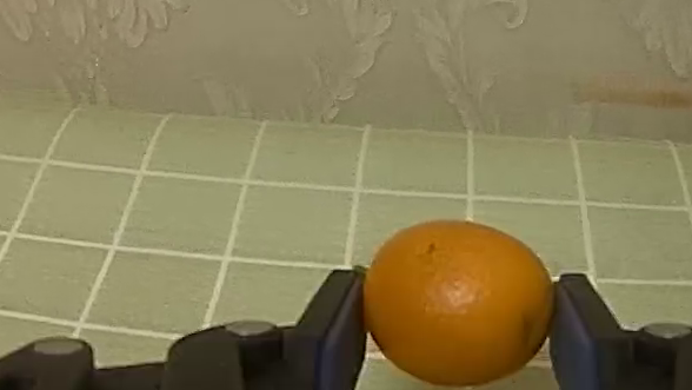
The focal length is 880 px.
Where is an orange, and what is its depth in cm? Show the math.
Pixel: (460, 303)
Endpoints: (458, 220), (458, 385)
Span in the image = 385 − 220 = 165 px
True span ≈ 2.8 cm
Distance = focal length × true span ÷ span in the image = 880 × 2.8 ÷ 165 = 14.9 cm
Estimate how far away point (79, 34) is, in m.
0.326
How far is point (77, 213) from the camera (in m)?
0.268
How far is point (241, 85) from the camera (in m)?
0.339
